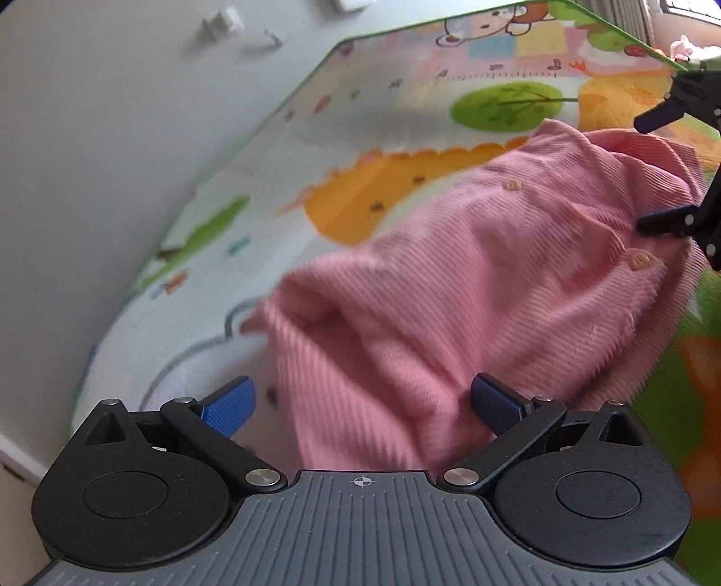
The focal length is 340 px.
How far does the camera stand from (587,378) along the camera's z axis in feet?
0.41

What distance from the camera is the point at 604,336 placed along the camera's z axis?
13.0 cm

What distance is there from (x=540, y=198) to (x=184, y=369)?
11.46 inches

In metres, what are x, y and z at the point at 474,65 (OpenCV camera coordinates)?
(0.189, -0.397, 0.447)

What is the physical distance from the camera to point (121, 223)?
2.254ft

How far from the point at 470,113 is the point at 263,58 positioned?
2.114 ft

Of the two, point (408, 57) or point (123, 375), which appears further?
point (408, 57)

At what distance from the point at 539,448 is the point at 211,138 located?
0.91 m

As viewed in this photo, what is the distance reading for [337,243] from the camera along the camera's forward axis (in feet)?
0.99

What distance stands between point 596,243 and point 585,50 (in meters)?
0.46

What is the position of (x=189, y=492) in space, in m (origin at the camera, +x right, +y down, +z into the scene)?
(-0.035, 0.038, 0.053)

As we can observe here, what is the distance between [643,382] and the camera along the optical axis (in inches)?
4.35

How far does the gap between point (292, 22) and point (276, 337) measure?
3.111ft

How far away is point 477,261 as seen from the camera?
17.8 cm

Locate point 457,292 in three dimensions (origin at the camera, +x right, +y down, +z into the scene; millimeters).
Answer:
(48, -4, 168)

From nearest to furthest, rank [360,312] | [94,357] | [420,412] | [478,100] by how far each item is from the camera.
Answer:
[420,412]
[360,312]
[94,357]
[478,100]

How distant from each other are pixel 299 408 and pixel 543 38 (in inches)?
26.18

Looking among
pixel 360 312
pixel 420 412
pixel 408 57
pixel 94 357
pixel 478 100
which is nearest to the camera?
pixel 420 412

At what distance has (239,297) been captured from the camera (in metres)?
0.29

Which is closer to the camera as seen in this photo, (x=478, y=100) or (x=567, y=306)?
(x=567, y=306)

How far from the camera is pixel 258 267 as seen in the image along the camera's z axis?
1.045ft

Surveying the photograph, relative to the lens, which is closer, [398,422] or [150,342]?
[398,422]

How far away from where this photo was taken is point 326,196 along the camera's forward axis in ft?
1.26
